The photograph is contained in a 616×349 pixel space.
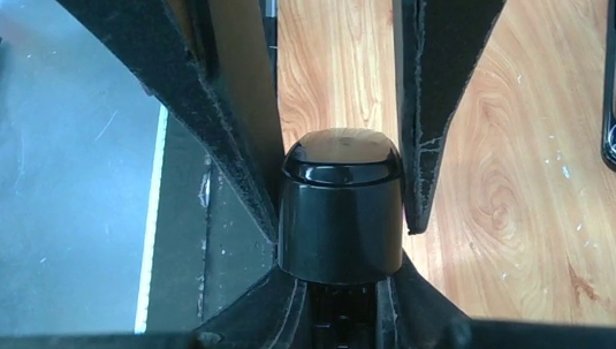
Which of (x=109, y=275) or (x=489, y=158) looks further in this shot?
(x=109, y=275)

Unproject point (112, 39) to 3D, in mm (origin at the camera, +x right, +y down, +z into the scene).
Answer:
(-30, -21, 79)

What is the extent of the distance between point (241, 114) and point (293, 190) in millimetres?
18

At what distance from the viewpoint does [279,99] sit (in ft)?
1.467

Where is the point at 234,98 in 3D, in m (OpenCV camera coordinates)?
(-0.013, -0.014, 0.092)

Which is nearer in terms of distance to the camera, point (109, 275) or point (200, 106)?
point (200, 106)

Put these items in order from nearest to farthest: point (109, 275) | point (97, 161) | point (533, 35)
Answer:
point (533, 35) → point (109, 275) → point (97, 161)

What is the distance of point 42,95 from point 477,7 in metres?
0.651

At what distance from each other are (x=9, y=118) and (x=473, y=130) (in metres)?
0.565

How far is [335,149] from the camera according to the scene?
0.345ft

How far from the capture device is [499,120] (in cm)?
34.2

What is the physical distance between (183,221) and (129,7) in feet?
1.219

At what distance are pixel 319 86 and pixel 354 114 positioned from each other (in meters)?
0.048

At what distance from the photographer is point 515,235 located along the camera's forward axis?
0.305 metres

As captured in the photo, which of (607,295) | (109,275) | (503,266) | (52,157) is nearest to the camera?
(607,295)

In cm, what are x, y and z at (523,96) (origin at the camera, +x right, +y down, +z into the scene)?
(15.3, -5.6, 34.1)

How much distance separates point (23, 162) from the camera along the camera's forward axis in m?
0.580

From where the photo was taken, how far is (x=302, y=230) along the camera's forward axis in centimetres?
9.9

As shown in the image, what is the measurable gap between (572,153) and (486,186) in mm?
58

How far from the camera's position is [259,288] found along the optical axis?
0.330ft

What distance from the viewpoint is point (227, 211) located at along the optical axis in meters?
0.417

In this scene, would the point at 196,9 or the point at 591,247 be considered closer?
the point at 196,9

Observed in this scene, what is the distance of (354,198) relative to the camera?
0.312ft
